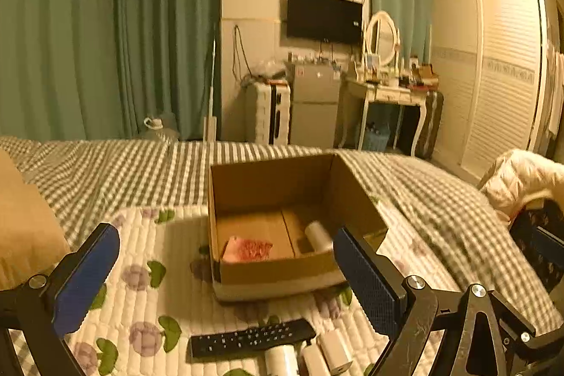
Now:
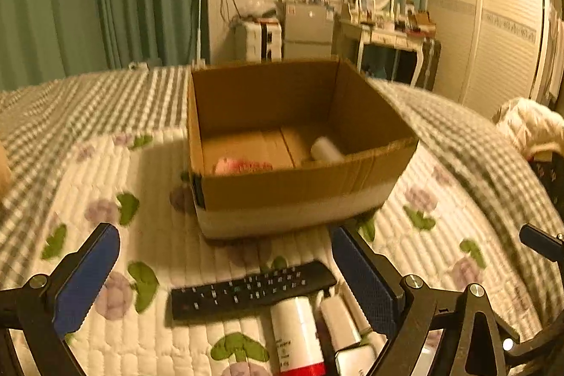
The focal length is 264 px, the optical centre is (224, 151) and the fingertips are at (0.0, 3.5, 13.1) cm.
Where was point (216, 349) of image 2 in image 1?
out of view
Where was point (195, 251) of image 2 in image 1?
[209, 309]
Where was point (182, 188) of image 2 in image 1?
[200, 260]
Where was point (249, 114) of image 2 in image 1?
[256, 199]
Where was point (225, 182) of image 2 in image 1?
[236, 267]
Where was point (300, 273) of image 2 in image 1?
[289, 328]
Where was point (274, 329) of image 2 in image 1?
[266, 367]
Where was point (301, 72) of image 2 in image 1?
[300, 167]
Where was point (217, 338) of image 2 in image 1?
[224, 372]
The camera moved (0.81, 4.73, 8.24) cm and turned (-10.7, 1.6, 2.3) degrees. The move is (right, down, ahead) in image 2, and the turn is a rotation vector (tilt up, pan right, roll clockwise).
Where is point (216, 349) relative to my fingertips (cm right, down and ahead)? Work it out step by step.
In image 1: out of view, so can't triangulate
Depth by eye ≈ 17.0 cm
Right of the camera ≈ -0.6 cm
Down from the camera ≈ 16.1 cm
From the fingertips = (right, down, depth) - fingertips = (-0.6, 16.1, 17.0) - (0.0, 3.5, 13.1) = (-0.6, 12.6, 3.9) cm
Between the fingers? no
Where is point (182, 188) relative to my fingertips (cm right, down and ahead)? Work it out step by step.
In image 1: (200, 260)
Lens distortion: too large to triangulate
Depth by eye ≈ 30.8 cm
Right of the camera = (x - centre x) × depth / focal length = (182 - 224) × 30.8 / 264 = -4.9 cm
Down from the camera = (y - centre y) × depth / focal length = (188 - 151) × 30.8 / 264 = 4.3 cm
From the fingertips = (right, down, depth) - fingertips = (-4.9, 4.3, 30.8) - (0.0, 3.5, 13.1) = (-4.9, 0.8, 17.7) cm
Between the fingers? no
